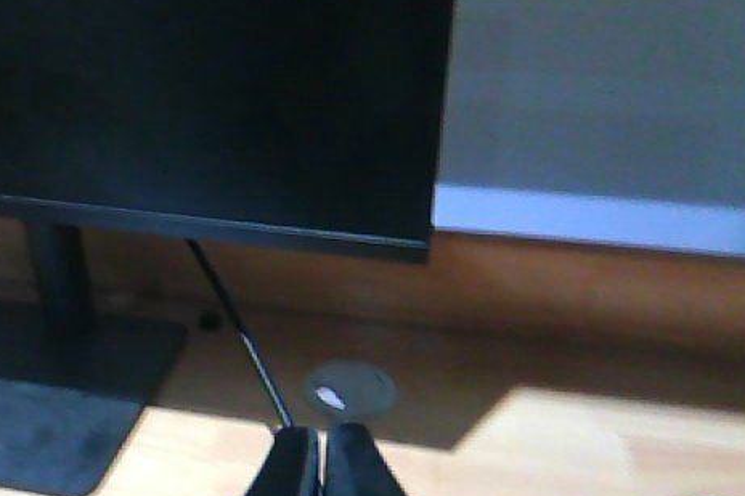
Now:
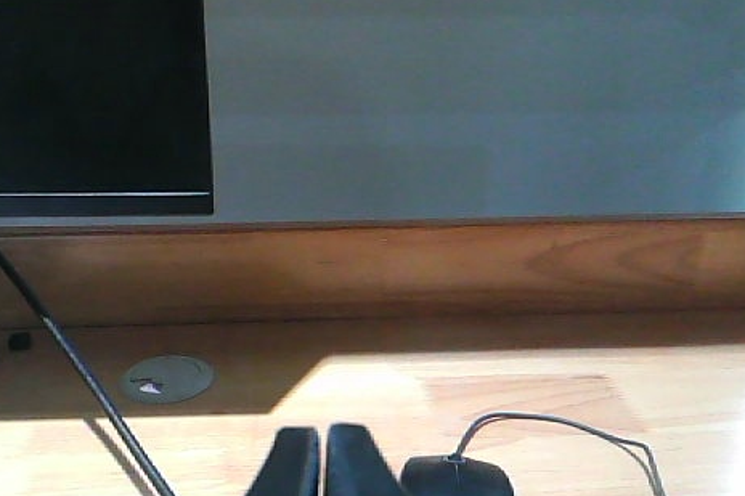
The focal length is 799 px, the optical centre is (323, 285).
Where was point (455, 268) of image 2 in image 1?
[678, 306]
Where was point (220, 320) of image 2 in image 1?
[407, 324]
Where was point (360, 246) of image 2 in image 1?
[571, 270]
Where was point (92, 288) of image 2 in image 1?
[283, 276]
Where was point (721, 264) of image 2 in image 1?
out of view
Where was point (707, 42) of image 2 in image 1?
out of view
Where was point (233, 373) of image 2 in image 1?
[417, 393]
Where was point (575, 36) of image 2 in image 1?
out of view
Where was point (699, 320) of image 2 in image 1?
out of view
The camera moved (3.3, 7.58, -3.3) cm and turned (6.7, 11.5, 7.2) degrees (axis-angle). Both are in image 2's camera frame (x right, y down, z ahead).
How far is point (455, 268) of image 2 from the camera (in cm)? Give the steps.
Same point in image 1: (678, 306)
Lens distortion: small
Without the rotation = (678, 306) rotated by (-6.7, -11.5, -7.2) degrees = (507, 363)
Parallax in y = 363 − 268 = 95 px
Pixels from centre = 363 − 285 = 78 px
Depth = (focal length × move down − pixels from centre × move ahead) ÷ parallax = (799 × 7.58 − 78 × (-3.3)) ÷ 95 = (6056.42 − (-257.4)) ÷ 95 = 6313.82 ÷ 95 = 66.5 cm
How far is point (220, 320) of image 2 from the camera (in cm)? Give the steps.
Same point in image 1: (407, 324)
Lens distortion: small
Without the rotation = (407, 324) rotated by (-6.7, -11.5, -7.2) degrees = (257, 418)
Parallax in y = 418 − 320 = 98 px
Pixels from centre = 418 − 285 = 133 px
Depth = (focal length × move down − pixels from centre × move ahead) ÷ parallax = (799 × 7.58 − 133 × (-3.3)) ÷ 98 = (6056.42 − (-438.9)) ÷ 98 = 6495.32 ÷ 98 = 66.3 cm
